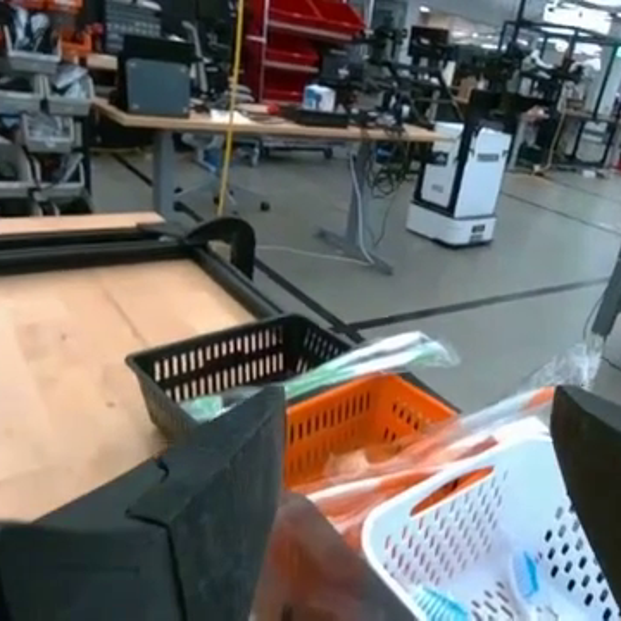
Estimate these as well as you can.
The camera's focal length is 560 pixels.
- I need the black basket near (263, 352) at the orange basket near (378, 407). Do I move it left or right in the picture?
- Right
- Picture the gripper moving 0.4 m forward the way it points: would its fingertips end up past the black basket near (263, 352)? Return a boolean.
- True
